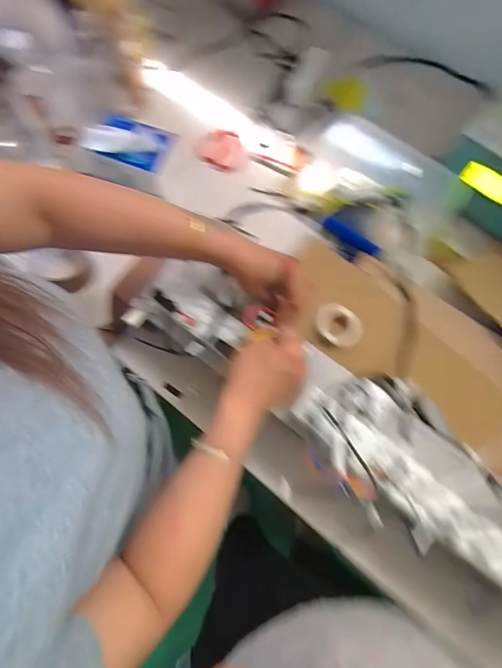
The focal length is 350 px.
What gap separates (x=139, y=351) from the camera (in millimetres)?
538

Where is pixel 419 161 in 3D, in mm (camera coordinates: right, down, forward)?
(276, -284, 590)

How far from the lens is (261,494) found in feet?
4.138

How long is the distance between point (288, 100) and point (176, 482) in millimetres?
737

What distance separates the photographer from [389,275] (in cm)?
60.1

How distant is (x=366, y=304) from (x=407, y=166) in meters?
0.240

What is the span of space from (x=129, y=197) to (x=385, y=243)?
466 mm

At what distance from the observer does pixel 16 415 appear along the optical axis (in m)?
0.223

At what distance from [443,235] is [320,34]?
0.561 meters

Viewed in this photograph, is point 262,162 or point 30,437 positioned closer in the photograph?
point 30,437

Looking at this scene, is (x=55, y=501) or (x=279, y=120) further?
(x=279, y=120)

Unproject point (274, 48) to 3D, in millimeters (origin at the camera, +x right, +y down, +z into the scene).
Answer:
(48, -595, 742)

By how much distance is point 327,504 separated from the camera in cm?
49.0

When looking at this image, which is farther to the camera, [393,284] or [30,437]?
[393,284]

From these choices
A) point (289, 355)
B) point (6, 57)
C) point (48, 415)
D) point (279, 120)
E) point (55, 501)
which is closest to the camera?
point (55, 501)

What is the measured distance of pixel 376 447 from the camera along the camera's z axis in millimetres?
427

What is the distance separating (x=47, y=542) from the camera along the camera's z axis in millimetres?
195

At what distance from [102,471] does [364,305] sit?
1.539 feet

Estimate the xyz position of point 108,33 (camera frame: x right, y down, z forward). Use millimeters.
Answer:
(-229, -484, 566)

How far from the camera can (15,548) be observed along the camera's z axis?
0.607 feet

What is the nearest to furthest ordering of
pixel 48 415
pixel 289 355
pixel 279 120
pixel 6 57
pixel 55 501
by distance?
pixel 55 501 < pixel 48 415 < pixel 289 355 < pixel 6 57 < pixel 279 120

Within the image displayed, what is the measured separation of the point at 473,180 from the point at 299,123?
1.093 feet

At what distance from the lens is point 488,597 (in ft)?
1.427
